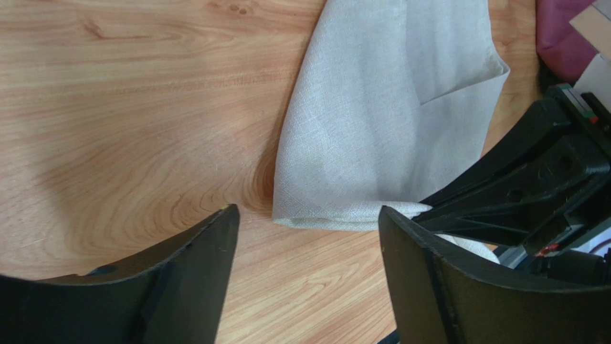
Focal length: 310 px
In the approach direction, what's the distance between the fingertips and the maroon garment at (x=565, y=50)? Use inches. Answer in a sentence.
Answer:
The maroon garment at (x=565, y=50) lies ahead of the gripper tips, along the gripper axis, by 11.6 in.
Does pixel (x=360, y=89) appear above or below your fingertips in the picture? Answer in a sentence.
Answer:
In the picture, pixel (x=360, y=89) is above the fingertips.
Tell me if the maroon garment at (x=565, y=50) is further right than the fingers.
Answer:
yes
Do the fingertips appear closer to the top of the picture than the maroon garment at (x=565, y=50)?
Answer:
No.
